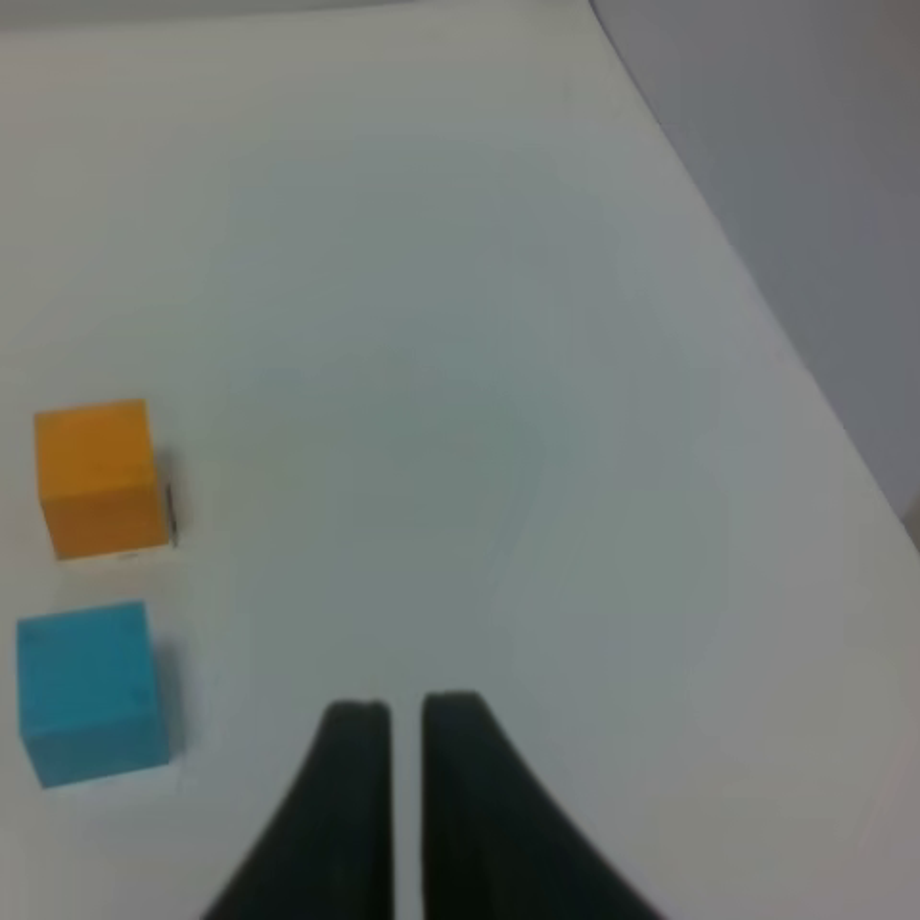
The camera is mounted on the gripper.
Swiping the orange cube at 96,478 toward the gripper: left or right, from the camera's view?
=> right
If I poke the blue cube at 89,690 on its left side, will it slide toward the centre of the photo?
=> yes
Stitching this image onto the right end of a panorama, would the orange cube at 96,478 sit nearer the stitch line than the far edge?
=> yes
